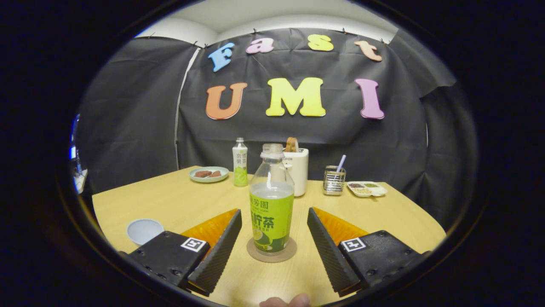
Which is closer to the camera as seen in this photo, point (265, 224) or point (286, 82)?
point (265, 224)

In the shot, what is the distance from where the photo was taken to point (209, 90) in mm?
829

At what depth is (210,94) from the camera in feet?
2.71

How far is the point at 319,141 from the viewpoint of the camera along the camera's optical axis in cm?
67.3

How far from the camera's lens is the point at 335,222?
10.2 cm

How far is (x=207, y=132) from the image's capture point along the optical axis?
84.8 cm

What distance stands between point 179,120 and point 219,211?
104.3cm

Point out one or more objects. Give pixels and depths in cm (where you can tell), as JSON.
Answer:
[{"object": "plate", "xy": [208, 174], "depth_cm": 61.6}, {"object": "small divided dish", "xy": [367, 188], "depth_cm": 41.2}, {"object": "wire holder", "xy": [334, 180]}, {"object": "cup", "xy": [143, 230]}, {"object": "pale wooden table", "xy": [400, 217]}, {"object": "round coaster", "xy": [255, 255], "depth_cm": 16.8}]

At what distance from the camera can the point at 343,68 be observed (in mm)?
566

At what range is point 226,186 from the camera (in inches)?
19.86

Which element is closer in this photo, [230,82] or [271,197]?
[271,197]

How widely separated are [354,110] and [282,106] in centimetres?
39.8

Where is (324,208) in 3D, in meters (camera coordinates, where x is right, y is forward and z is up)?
(0.137, 0.348, -0.171)

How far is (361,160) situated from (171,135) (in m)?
1.37

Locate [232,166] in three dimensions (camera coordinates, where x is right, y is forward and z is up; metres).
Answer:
(-0.270, 0.821, -0.072)

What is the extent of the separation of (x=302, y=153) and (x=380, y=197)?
0.36 metres

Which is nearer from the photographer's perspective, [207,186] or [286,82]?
[207,186]

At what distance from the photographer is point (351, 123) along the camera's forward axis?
604 millimetres
